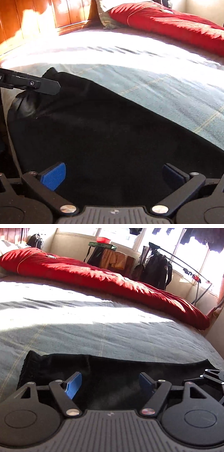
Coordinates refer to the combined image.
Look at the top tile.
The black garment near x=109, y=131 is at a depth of 0.237 m.
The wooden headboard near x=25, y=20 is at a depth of 0.829 m.
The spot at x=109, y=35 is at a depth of 0.786 m.
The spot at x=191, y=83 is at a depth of 0.354 m.
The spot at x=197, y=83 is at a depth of 0.351 m.
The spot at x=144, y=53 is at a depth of 0.520 m.
